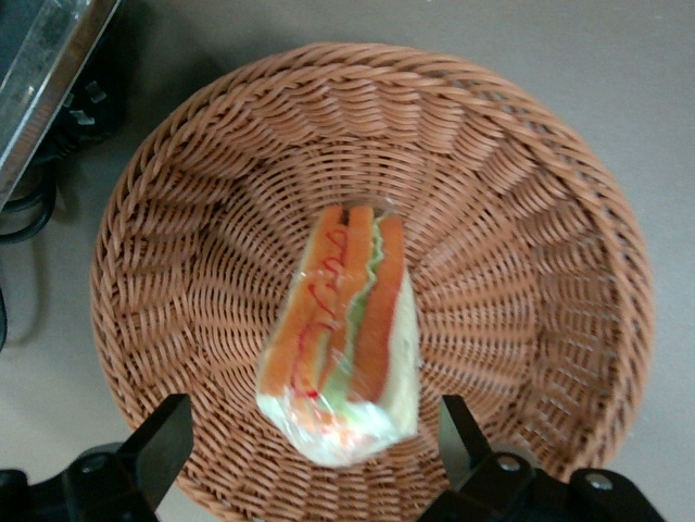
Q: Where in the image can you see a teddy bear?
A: not found
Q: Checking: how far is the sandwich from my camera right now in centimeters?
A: 15.7 cm
